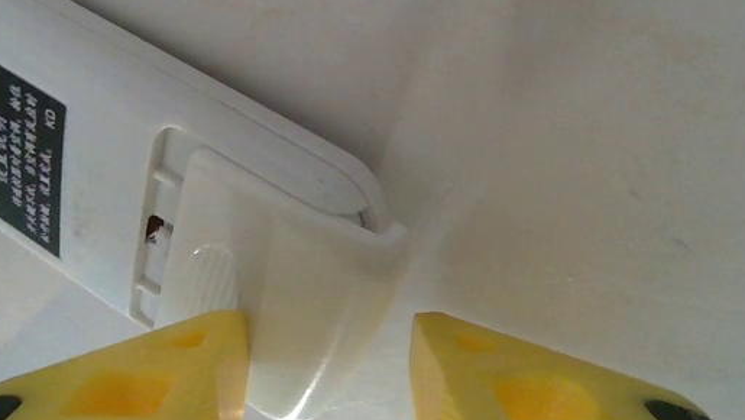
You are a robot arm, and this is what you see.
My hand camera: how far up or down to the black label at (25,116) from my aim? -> Up by 33 mm
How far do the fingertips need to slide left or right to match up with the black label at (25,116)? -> Left by 50 mm
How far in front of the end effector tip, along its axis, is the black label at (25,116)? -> 14 mm
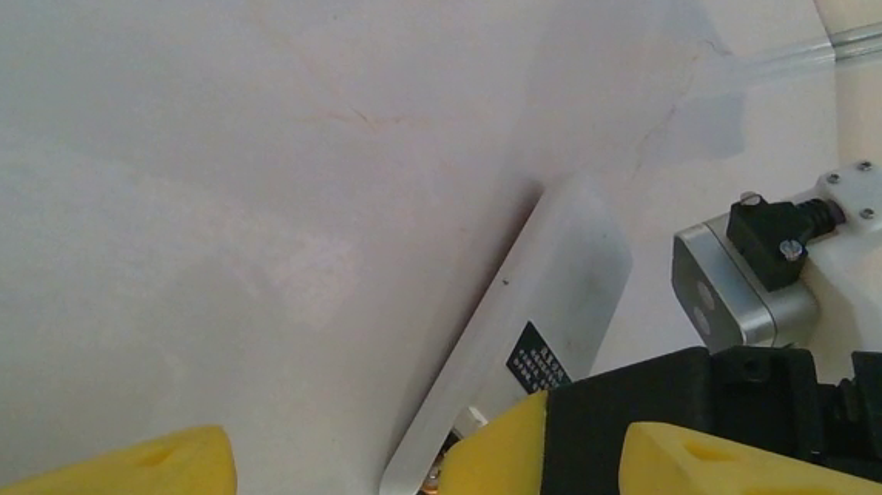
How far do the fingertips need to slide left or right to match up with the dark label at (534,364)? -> Right by 34 mm
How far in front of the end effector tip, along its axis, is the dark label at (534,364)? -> 83 mm
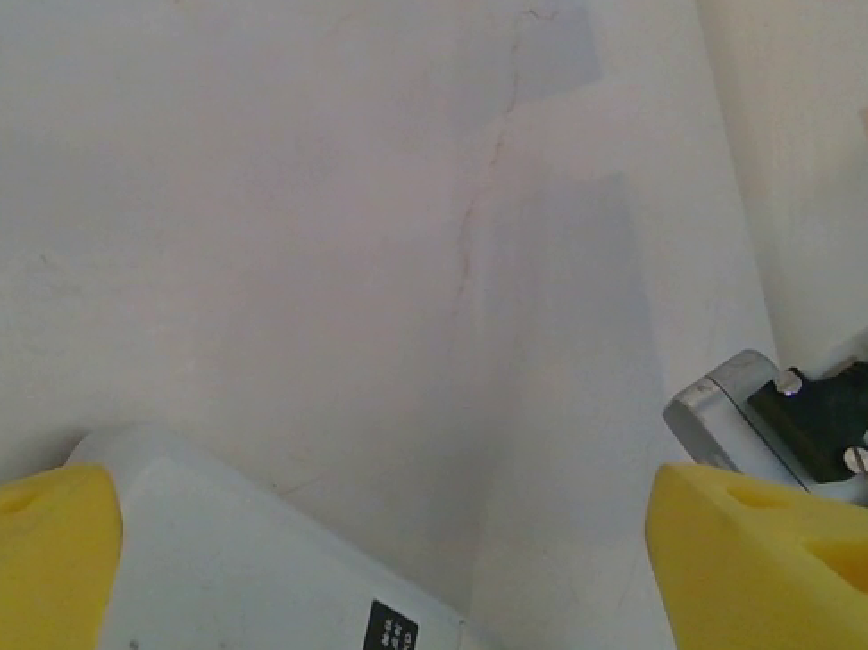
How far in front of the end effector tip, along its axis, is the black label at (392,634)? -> 21 mm
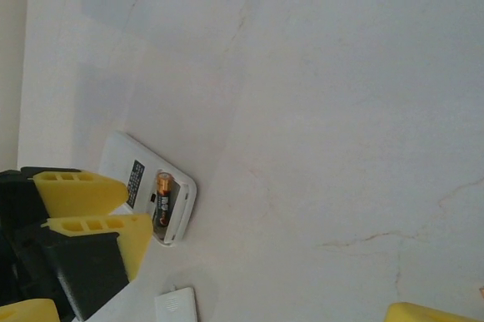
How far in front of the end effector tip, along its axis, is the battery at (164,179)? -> 148 mm
